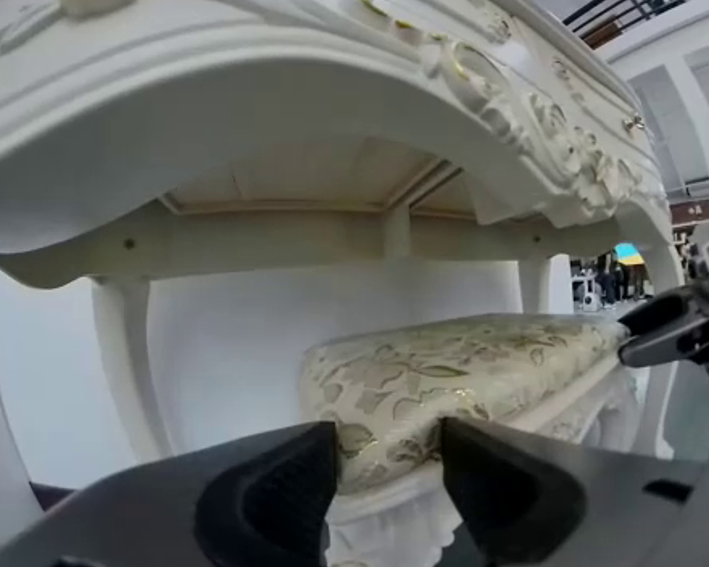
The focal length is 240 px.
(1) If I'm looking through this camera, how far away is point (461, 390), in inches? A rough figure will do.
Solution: approx. 4 in
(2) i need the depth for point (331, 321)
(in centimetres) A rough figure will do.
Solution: approx. 49 cm
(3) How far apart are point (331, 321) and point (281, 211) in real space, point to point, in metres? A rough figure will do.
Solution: approx. 0.23 m
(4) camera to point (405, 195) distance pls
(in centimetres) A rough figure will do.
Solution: approx. 34 cm
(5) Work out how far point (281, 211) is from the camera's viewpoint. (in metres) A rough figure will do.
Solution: approx. 0.41 m
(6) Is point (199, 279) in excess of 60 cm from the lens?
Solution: no
